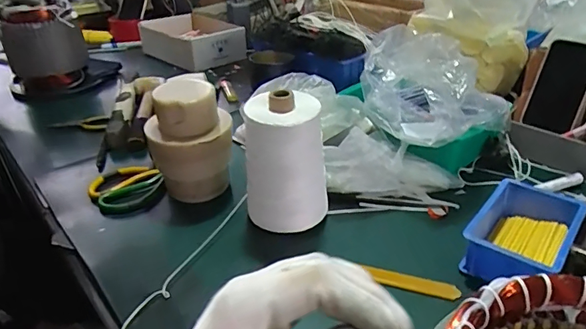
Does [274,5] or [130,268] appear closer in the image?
[130,268]

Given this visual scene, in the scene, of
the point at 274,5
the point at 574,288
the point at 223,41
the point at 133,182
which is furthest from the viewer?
the point at 274,5

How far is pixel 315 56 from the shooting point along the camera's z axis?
0.929 m

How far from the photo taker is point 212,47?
1.140 meters

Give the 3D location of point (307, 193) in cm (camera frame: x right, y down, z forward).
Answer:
(1.8, 3.5, 55.7)

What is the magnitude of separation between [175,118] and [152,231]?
0.152 metres

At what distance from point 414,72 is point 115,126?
50.9 centimetres

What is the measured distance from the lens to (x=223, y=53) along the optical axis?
1.158 metres

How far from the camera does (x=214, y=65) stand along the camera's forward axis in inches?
46.62

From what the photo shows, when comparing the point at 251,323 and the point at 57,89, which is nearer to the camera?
the point at 251,323

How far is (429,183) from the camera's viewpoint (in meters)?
0.670

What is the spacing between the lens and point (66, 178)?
0.711m

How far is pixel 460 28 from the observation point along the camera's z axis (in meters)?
0.814

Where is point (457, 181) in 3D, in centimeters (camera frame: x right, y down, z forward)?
(24.1, 2.5, 66.0)

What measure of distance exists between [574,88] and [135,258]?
2.219ft

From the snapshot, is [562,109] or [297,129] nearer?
[297,129]

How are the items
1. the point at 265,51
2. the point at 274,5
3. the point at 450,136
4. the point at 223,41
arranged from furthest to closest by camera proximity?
1. the point at 274,5
2. the point at 223,41
3. the point at 265,51
4. the point at 450,136

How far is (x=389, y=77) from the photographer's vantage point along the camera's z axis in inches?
26.76

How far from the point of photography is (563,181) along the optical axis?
64.0 centimetres

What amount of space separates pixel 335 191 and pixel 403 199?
0.318 ft

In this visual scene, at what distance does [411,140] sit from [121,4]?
1.153m

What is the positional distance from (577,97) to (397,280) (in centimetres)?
43.4

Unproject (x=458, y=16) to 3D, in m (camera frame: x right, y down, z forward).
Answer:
(0.291, -0.261, 0.796)
